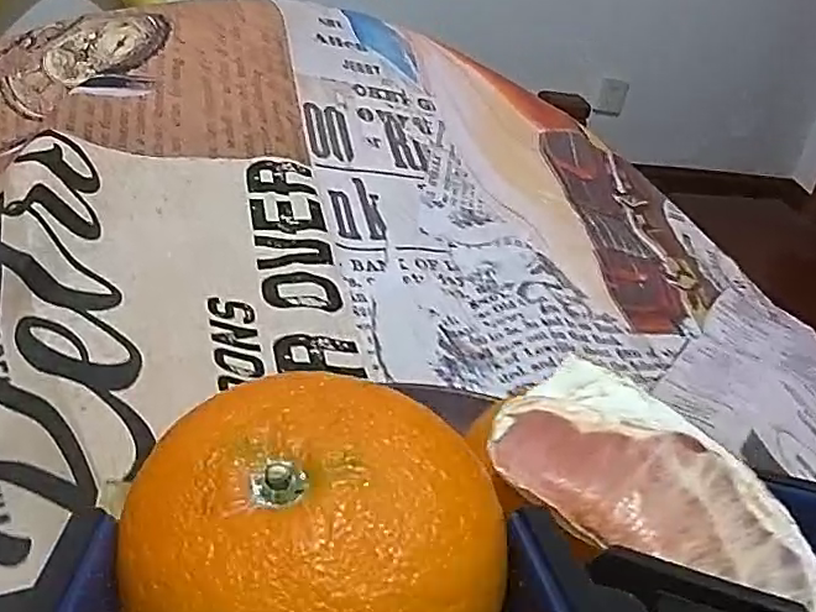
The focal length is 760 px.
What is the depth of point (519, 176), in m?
0.51
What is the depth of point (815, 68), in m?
1.79
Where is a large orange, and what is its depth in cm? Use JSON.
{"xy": [310, 559], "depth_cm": 9.6}
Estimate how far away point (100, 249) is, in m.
0.37
